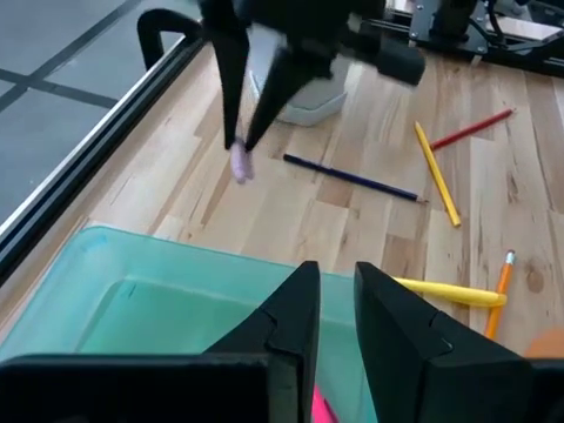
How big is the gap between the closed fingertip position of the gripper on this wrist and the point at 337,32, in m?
0.149

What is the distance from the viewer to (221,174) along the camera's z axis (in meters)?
0.433

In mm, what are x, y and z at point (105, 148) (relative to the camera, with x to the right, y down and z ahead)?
(-197, -70, 438)

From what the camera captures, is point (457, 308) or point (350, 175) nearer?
point (457, 308)

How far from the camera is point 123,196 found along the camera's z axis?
41.0cm

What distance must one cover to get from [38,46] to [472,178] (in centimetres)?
245.3

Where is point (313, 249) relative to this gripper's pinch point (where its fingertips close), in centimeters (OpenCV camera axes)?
(1.4, 1.8, 26.7)

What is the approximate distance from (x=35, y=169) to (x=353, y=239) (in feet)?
5.239

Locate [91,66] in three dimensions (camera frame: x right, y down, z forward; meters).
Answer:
(-0.989, -0.755, 2.043)

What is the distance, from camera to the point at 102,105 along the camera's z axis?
183.7 centimetres

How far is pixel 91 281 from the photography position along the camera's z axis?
0.335m

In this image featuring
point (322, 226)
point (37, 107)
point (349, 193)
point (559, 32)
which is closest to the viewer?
point (322, 226)

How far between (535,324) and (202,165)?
1.230 ft

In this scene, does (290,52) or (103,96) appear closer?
(290,52)

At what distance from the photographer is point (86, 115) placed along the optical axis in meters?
1.791

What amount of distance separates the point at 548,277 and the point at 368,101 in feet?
1.024

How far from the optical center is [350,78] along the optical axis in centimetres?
56.3

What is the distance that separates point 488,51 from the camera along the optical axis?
23.29 inches

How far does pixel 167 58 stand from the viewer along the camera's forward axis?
21.14 inches

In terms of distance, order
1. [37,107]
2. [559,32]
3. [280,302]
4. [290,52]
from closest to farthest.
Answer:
[280,302]
[290,52]
[559,32]
[37,107]

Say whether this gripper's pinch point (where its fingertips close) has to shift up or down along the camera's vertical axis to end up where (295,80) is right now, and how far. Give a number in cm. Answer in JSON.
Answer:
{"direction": "up", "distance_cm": 9.7}

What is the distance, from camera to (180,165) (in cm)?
44.0

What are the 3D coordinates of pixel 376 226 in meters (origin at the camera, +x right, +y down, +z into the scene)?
(0.100, 0.015, 0.396)

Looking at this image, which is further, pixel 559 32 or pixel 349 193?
pixel 559 32

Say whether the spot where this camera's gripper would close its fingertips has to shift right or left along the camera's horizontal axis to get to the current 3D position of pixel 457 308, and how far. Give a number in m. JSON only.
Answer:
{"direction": "right", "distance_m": 0.145}

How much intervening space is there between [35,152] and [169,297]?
5.307 ft

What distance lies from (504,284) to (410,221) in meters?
0.109
